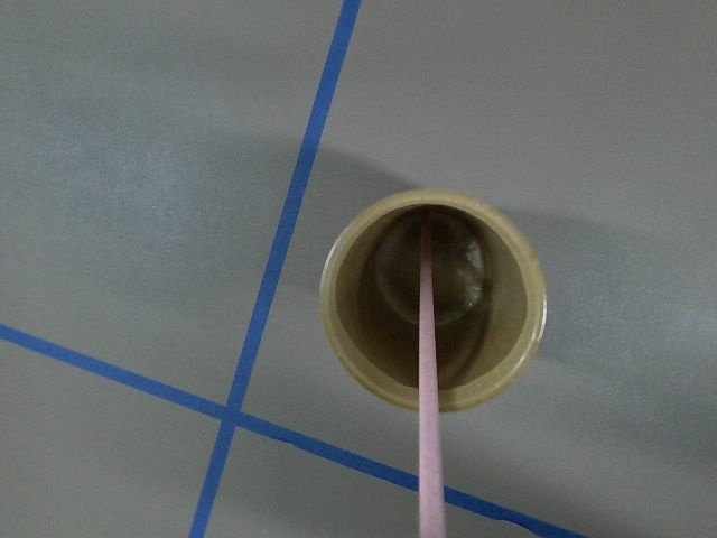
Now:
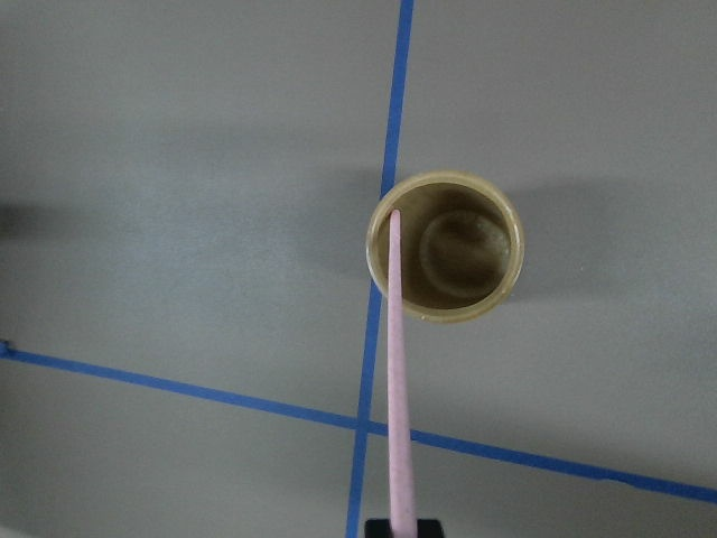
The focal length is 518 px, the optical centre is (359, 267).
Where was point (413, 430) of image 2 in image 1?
[295, 432]
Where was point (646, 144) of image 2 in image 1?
[639, 138]
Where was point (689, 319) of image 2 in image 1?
[637, 357]
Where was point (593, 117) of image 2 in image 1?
[584, 90]
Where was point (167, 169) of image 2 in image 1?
[24, 39]
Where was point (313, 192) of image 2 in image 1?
[217, 111]
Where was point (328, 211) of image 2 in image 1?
[234, 140]
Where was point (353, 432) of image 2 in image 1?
[218, 421]
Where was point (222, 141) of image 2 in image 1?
[106, 16]
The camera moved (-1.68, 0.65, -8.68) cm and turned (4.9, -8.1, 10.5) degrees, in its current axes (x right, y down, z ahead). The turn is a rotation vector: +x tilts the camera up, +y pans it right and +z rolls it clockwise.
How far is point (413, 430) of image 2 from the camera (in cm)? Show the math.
Same point in image 1: (295, 432)
Lens distortion: small
Corrected for the turn = (295, 432) rotated by (-4.9, 8.1, -10.5) degrees = (403, 484)
Disparity in y = 484 - 430 = 54 px
Pixels from centre = 484 - 267 = 217 px
Depth = (focal length * move down - pixels from centre * move ahead) / disparity = (518 * 0.65 - 217 * (-8.68)) / 54 = (336.7 - (-1883.56)) / 54 = 2220.26 / 54 = 41.1 cm
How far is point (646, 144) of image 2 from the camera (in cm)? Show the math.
Same point in image 1: (639, 138)
Lens distortion: small
Corrected for the turn = (639, 138) rotated by (-4.9, 8.1, -10.5) degrees = (707, 116)
Disparity in x = 707 - 646 = 61 px
Pixels from centre = 707 - 359 = 348 px
Depth = (focal length * move right - pixels from centre * move ahead) / disparity = (518 * (-1.68) - 348 * (-8.68)) / 61 = (-870.24 - (-3020.64)) / 61 = 2150.4 / 61 = 35.3 cm
